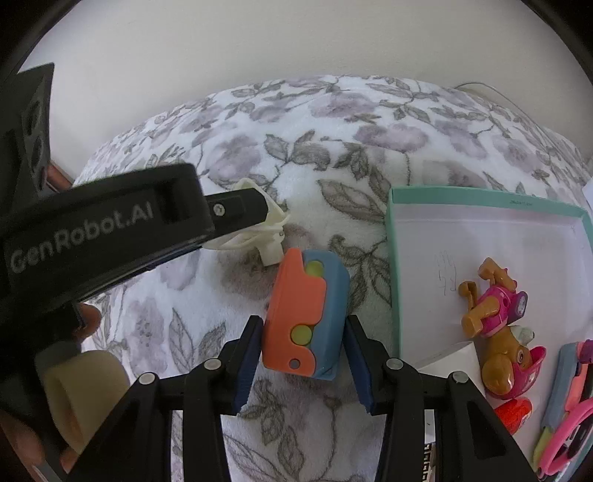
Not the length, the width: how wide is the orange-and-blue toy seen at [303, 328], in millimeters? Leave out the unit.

40

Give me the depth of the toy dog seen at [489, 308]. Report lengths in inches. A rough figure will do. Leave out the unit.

3

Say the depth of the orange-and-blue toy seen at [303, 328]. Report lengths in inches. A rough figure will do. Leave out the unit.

4

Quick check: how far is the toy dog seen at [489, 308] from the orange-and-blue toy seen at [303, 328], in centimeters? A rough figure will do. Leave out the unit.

10

